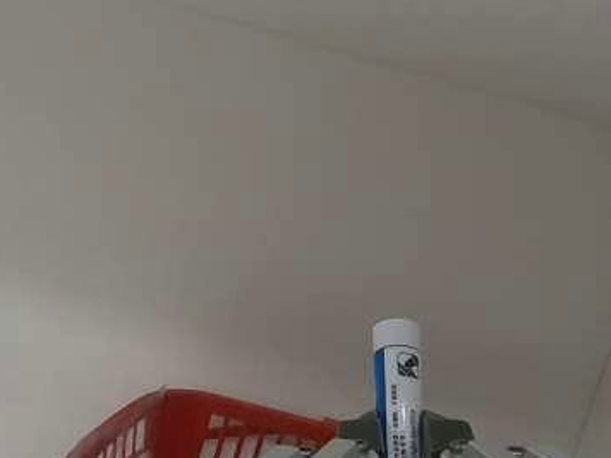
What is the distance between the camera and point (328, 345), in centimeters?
40.0
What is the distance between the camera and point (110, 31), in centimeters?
39.8
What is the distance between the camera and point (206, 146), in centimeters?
39.8
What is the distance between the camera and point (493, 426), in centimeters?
39.3
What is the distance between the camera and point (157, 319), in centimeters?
41.1
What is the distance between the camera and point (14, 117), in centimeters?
41.0
